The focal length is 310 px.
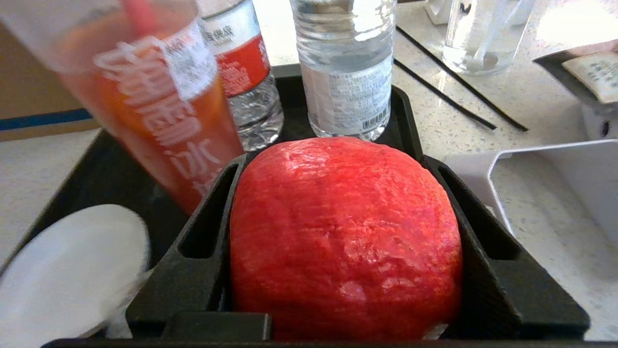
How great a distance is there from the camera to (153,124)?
0.508 ft

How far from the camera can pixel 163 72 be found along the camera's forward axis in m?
0.140

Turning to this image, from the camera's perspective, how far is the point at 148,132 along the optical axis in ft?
0.520

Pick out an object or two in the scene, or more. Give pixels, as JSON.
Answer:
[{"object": "round red fruit", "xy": [345, 236]}, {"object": "tray", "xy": [96, 174]}, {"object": "table", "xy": [531, 207]}]
